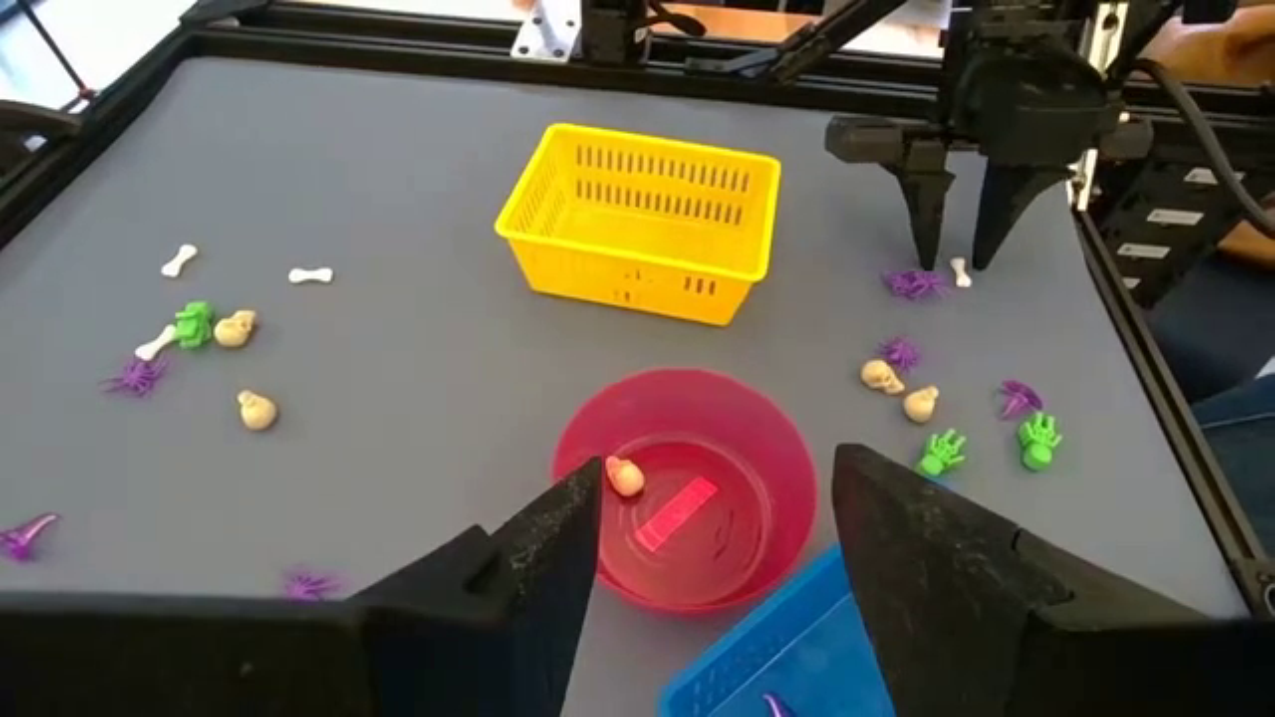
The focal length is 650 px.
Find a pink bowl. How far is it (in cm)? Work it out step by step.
Position in the image: (706, 536)
Edges: (639, 374), (744, 602)
Apparent size = √((744 - 639)² + (602 - 374)²) = 251 px
True size ≈ 11.7 cm
Distance = focal length · true size / apparent size = 650 · 11.7 / 251 = 30.3 cm
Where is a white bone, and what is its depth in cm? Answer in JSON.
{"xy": [188, 249], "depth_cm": 41.5}
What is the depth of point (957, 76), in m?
0.375
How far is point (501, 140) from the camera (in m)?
0.503
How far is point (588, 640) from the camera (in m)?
0.285
